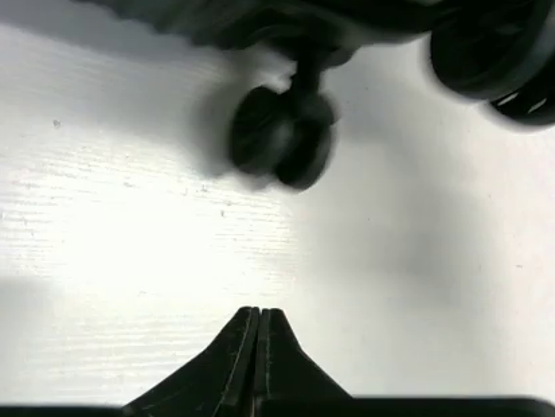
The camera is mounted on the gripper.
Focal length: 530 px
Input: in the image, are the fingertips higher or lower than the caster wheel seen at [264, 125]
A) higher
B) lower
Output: B
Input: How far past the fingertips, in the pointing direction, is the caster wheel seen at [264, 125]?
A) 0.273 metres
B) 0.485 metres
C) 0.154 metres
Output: C
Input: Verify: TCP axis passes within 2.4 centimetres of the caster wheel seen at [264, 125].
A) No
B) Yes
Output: A
